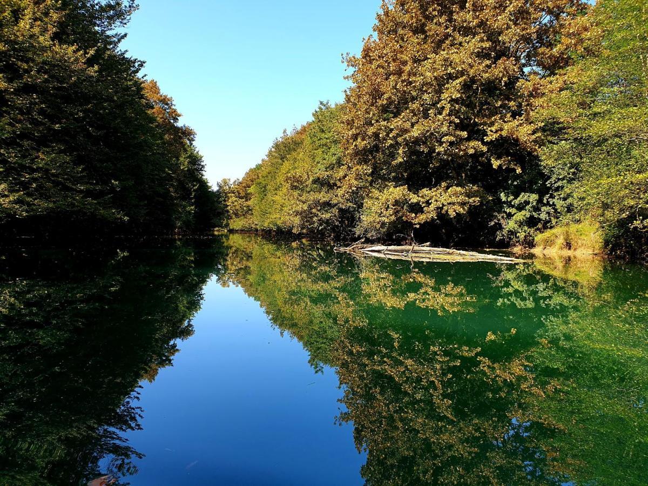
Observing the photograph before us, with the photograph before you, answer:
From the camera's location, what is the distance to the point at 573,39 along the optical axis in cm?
1723

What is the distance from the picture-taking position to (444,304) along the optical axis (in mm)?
7902

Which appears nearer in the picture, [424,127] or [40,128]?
[40,128]

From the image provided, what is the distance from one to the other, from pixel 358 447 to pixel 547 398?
2291 millimetres

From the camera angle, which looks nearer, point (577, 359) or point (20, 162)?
point (577, 359)

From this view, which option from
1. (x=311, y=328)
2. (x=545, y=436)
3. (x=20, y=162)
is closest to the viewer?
(x=545, y=436)

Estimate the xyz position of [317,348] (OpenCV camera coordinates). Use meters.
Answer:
(-0.11, 1.77, 5.66)

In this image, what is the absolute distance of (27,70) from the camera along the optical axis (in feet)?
43.0

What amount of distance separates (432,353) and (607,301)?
226 inches

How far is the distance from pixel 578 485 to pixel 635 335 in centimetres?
457

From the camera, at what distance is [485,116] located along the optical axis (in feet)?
62.0

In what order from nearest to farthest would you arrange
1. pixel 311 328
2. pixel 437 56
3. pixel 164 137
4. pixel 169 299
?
pixel 311 328 < pixel 169 299 < pixel 437 56 < pixel 164 137

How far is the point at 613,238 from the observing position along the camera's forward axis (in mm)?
16234

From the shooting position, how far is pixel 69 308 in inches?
282

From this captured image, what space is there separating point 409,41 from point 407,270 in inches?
571

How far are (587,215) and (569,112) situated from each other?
5.15m

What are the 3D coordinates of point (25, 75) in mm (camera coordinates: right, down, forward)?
(-11101, -6227, 12453)

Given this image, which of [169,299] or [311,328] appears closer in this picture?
[311,328]

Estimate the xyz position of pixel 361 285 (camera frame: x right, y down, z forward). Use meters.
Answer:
(1.18, 1.35, 10.53)

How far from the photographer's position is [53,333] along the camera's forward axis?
18.3 feet

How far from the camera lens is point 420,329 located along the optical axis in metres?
6.16

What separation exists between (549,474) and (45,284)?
12.0m

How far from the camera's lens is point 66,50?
43.2 ft
